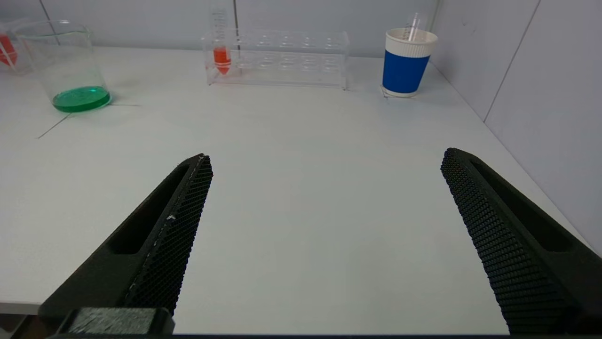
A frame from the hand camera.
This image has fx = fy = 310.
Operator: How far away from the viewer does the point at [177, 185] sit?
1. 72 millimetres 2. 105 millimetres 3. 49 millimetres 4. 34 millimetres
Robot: 2.
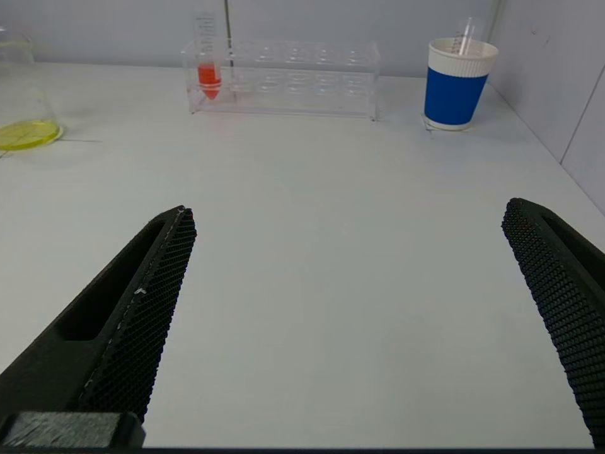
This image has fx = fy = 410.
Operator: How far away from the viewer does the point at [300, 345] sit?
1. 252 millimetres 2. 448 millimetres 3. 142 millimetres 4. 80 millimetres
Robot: 1.
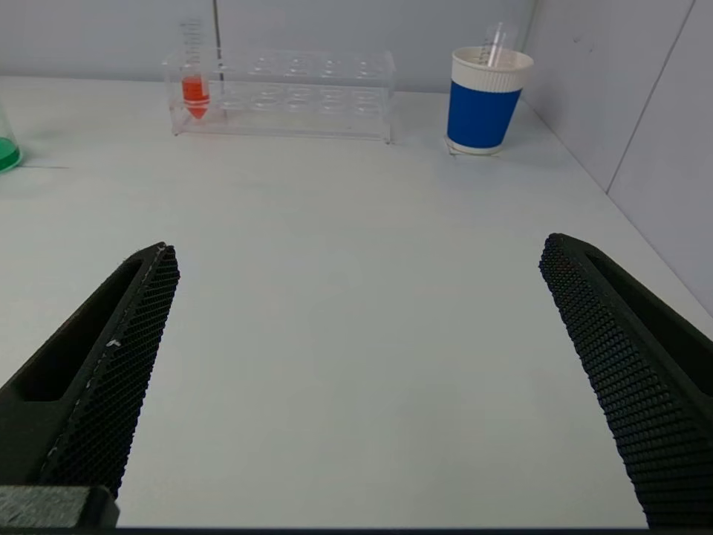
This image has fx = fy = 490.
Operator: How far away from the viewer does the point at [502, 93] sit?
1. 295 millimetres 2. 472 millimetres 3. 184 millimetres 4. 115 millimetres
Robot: 2.
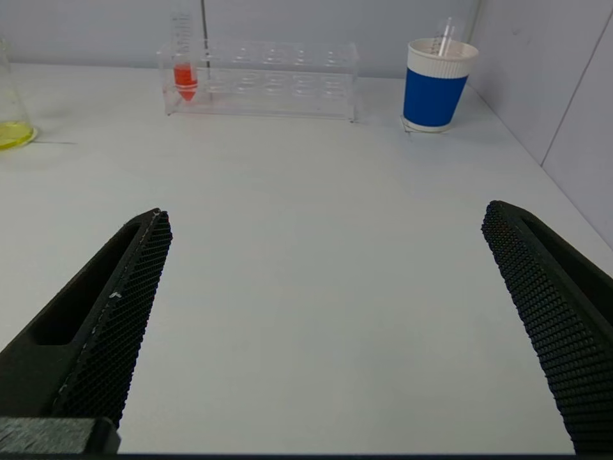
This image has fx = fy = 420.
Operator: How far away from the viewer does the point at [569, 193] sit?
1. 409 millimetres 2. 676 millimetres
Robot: 1.
